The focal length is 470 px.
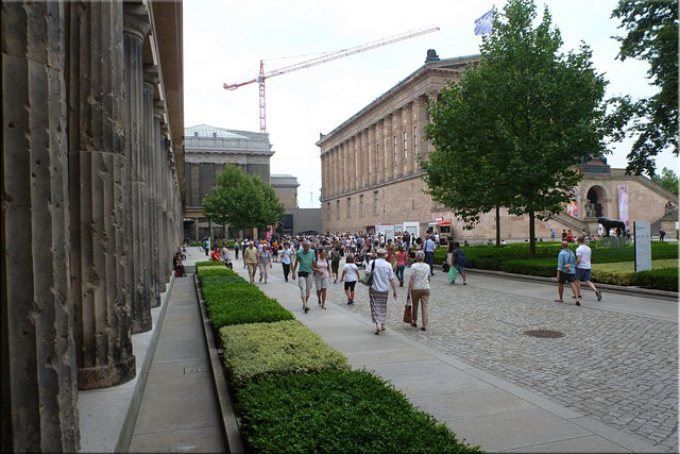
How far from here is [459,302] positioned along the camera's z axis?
14023 millimetres

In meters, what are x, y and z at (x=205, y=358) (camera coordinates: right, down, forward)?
(-2.30, 2.25, 8.08)

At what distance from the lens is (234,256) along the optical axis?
48.1 metres

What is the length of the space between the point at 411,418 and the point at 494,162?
19848 mm

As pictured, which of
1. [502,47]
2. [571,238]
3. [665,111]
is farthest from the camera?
[571,238]

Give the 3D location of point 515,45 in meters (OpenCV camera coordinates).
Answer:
(8.44, -8.72, 22.67)

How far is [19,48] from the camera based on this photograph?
2859 mm

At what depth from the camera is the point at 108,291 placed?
5.40 m

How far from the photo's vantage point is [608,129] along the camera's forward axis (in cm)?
2111

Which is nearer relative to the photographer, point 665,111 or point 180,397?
point 180,397

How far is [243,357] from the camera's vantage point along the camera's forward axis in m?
6.14

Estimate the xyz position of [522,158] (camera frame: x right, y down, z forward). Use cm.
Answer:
(815, -304, 2112)

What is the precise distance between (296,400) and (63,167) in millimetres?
2933

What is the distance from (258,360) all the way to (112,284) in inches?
76.8

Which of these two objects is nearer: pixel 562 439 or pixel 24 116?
pixel 24 116

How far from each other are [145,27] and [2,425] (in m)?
7.45

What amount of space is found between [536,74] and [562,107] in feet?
6.34

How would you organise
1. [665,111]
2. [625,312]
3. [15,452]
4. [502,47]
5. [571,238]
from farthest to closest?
[571,238]
[502,47]
[665,111]
[625,312]
[15,452]

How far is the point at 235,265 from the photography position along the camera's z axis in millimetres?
35688

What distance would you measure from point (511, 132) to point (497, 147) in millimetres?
1270

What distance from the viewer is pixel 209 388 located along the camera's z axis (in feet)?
21.2

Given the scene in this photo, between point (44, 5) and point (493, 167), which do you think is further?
point (493, 167)

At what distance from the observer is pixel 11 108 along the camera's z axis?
2809 millimetres
